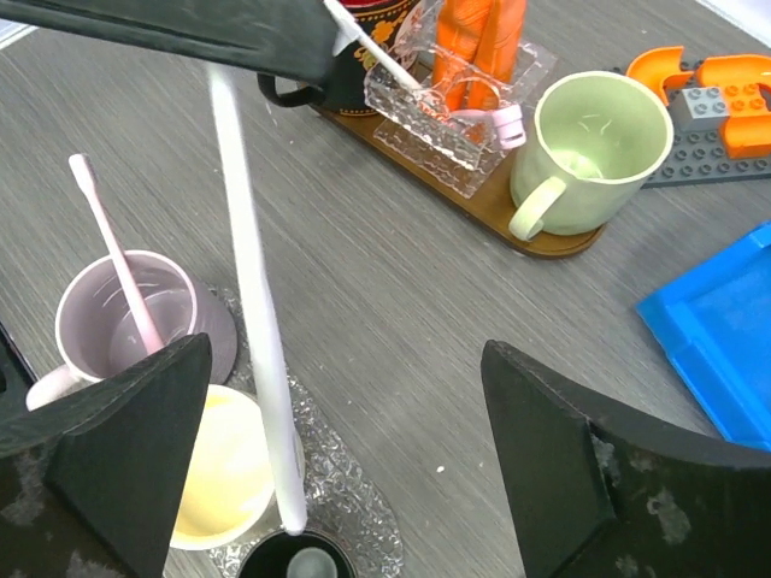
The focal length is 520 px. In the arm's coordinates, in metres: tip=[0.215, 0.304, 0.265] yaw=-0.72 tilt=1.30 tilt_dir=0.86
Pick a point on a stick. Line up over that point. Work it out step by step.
Stick: at (254, 277)
Spot straight below the gripper: (361, 452)
Error right in the picture ~ -0.023 m
Error up in the picture ~ 0.014 m
Picture right, in the arm's axes = (cos(yaw), sin(yaw)) = (cos(-0.72), sin(-0.72)) = (0.752, -0.659)
Picture up, in the arm's axes = (-sin(yaw), cos(yaw)) = (0.659, 0.752)
Move = error right * picture right + error up * picture up = -0.023 * (0.752, -0.659) + 0.014 * (0.659, 0.752) = (-0.008, 0.026) m
Target = tip + move = (0.215, 0.304) + (-0.008, 0.026) = (0.207, 0.330) m
Length of the move = sqrt((-0.008)**2 + 0.026**2) = 0.027 m
Lined up already (within 0.02 m)? 0.027 >= 0.02, so no
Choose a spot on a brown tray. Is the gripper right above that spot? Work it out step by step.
Brown tray: at (478, 205)
Spot straight below the gripper: (361, 452)
Error right in the picture ~ 0.094 m
Error up in the picture ~ 0.185 m
Picture right, in the arm's axes = (cos(yaw), sin(yaw)) = (cos(-0.72), sin(-0.72)) = (0.752, -0.659)
Picture up, in the arm's axes = (-sin(yaw), cos(yaw)) = (0.659, 0.752)
Move = error right * picture right + error up * picture up = 0.094 * (0.752, -0.659) + 0.185 * (0.659, 0.752) = (0.193, 0.077) m
Target = tip + move = (0.215, 0.304) + (0.193, 0.077) = (0.408, 0.381) m
Length of the move = sqrt(0.193**2 + 0.077**2) = 0.208 m
Lined up (within 0.02 m)? 0.208 >= 0.02, so no
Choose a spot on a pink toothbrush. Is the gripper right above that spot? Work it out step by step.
Pink toothbrush: at (119, 266)
Spot straight below the gripper: (361, 452)
Error right in the picture ~ -0.154 m
Error up in the picture ~ 0.103 m
Picture right, in the arm's axes = (cos(yaw), sin(yaw)) = (cos(-0.72), sin(-0.72)) = (0.752, -0.659)
Picture up, in the arm's axes = (-sin(yaw), cos(yaw)) = (0.659, 0.752)
Move = error right * picture right + error up * picture up = -0.154 * (0.752, -0.659) + 0.103 * (0.659, 0.752) = (-0.048, 0.179) m
Target = tip + move = (0.215, 0.304) + (-0.048, 0.179) = (0.167, 0.483) m
Length of the move = sqrt((-0.048)**2 + 0.179**2) = 0.185 m
Lined up (within 0.02 m)? 0.185 >= 0.02, so no
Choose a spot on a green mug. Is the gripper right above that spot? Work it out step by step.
Green mug: at (592, 145)
Spot straight below the gripper: (361, 452)
Error right in the picture ~ 0.176 m
Error up in the picture ~ 0.216 m
Picture right, in the arm's axes = (cos(yaw), sin(yaw)) = (cos(-0.72), sin(-0.72)) = (0.752, -0.659)
Picture up, in the arm's axes = (-sin(yaw), cos(yaw)) = (0.659, 0.752)
Move = error right * picture right + error up * picture up = 0.176 * (0.752, -0.659) + 0.216 * (0.659, 0.752) = (0.275, 0.046) m
Target = tip + move = (0.215, 0.304) + (0.275, 0.046) = (0.490, 0.350) m
Length of the move = sqrt(0.275**2 + 0.046**2) = 0.279 m
Lined up (within 0.02 m)? 0.279 >= 0.02, so no
